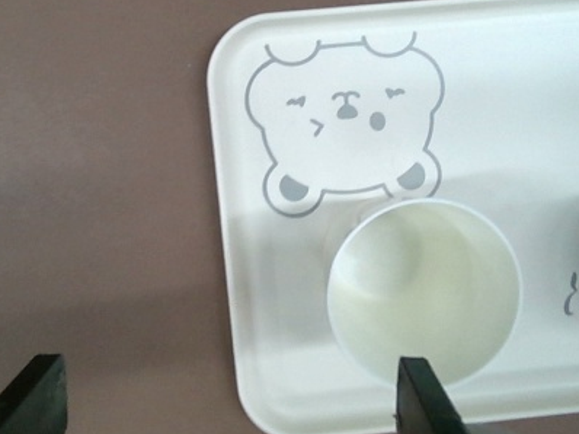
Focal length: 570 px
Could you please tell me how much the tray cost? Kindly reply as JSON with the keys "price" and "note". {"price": null, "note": "The price of the tray can't be told from the photo."}
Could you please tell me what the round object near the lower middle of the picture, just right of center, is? A white cup
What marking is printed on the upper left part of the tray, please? A gray cartoon bear, drawn upside down
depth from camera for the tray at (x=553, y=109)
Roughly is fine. In camera coordinates, the tray at (x=553, y=109) has a depth of 30 cm.
